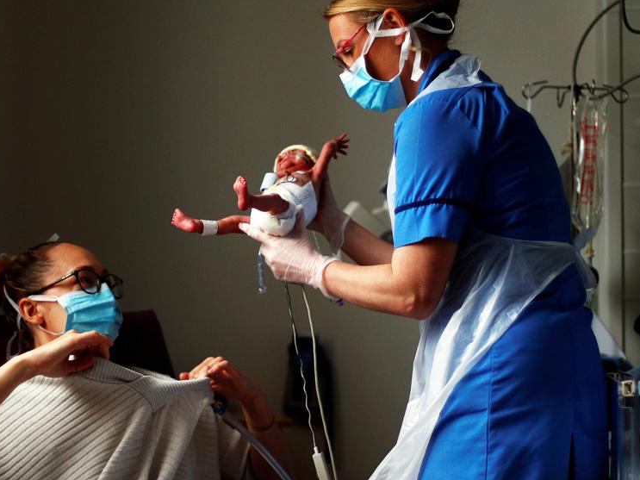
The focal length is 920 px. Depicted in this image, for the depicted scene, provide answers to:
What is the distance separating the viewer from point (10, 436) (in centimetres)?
159

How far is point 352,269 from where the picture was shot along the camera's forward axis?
1571mm

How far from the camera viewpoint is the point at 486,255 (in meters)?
1.54

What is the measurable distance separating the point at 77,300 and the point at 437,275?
665 mm

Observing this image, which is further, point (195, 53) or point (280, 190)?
point (195, 53)

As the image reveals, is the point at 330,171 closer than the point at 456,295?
No

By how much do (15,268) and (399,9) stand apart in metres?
0.87

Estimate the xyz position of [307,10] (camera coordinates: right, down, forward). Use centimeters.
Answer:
(-4, -74, 297)

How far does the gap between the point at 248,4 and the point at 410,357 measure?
4.08 feet

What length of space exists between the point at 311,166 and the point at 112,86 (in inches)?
51.8

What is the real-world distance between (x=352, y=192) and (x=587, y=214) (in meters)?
0.77

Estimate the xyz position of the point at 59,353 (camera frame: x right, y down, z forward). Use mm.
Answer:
(-431, 188, 1535)

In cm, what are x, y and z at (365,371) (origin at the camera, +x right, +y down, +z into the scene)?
(15, 42, 295)

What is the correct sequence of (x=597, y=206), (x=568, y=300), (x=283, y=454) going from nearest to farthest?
(x=568, y=300)
(x=283, y=454)
(x=597, y=206)

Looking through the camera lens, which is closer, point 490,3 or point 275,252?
point 275,252

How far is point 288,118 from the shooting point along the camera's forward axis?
9.73ft

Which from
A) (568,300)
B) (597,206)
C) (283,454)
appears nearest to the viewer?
(568,300)

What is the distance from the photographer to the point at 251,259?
118 inches

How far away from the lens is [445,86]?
5.16 feet

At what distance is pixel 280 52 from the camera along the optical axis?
2968mm

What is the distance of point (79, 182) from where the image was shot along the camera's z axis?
296 cm

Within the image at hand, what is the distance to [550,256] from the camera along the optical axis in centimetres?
154

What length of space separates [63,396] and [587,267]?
3.30ft
